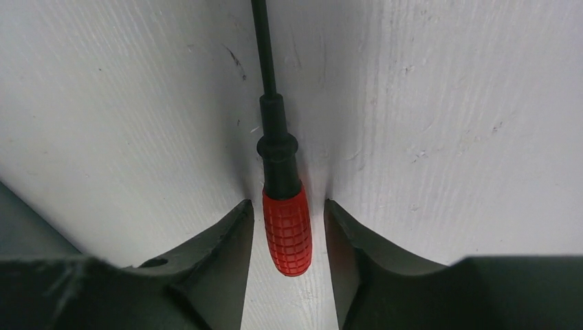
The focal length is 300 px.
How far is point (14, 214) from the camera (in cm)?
14.9
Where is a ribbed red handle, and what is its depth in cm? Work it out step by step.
Location: (286, 213)
Edge pixels: (266, 236), (310, 229)
Apparent size = sqrt((310 - 266)**2 + (236 - 229)**2) = 45 px
Actual size ~ 2.1 cm
Depth = focal length * actual size / apparent size = 300 * 2.1 / 45 = 14.0 cm
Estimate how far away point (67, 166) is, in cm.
13.8
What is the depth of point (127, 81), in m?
0.11
